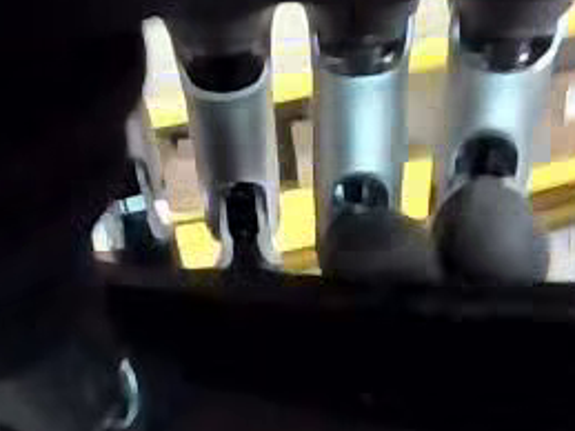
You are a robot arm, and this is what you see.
**Question:** Quick one: depth of the spot at (36, 423)? Tell me briefly.
**Answer:** The camera is 0.120 m from the spot at (36, 423).

**Question:** How far into the scene is the spot at (476, 49), counting from the camera? Tell me briefly.
**Answer:** Roughly 0.154 m from the viewpoint.

**Question:** What's the camera depth reading for the spot at (147, 12)? Tell me briefly.
**Answer:** 0.072 m.

**Question:** From the camera's viewpoint, is the spot at (7, 296) closer in than the spot at (118, 398)? Answer yes or no.
**Answer:** yes

**Question:** Give the depth of the spot at (96, 172) relative to the camera. Tell me briefly.
**Answer:** Depth: 0.077 m.

